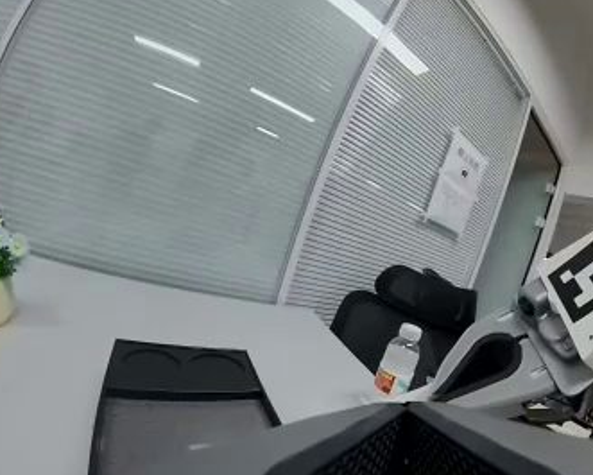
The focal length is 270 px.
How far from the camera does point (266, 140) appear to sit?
91.3 cm

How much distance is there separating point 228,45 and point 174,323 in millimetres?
803

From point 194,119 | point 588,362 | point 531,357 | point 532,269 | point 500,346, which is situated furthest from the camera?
point 532,269

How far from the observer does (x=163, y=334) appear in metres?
0.585

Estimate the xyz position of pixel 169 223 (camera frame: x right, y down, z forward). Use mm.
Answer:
(-391, -47, 870)

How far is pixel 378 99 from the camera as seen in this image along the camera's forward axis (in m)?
0.994

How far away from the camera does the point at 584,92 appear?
1501mm

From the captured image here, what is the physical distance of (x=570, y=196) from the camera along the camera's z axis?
1.589 meters

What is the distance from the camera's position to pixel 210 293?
0.941m

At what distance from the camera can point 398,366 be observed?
1.420 ft

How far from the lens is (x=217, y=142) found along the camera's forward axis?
0.871 metres

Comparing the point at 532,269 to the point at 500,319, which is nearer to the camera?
the point at 500,319

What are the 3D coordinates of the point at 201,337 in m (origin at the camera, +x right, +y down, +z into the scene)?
(-0.223, 0.217, 0.616)

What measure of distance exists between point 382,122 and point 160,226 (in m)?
0.866

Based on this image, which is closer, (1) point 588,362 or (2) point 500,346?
(1) point 588,362

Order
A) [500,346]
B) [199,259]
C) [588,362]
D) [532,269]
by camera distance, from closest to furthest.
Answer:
1. [588,362]
2. [500,346]
3. [199,259]
4. [532,269]

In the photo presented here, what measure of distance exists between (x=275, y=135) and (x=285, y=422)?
0.817 m

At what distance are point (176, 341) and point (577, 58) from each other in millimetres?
3408

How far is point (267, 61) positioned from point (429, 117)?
2.345 ft

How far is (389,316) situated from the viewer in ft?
2.716

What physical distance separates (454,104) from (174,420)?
1.483 m

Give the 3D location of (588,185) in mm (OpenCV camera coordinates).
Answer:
(2454, -563, 1435)
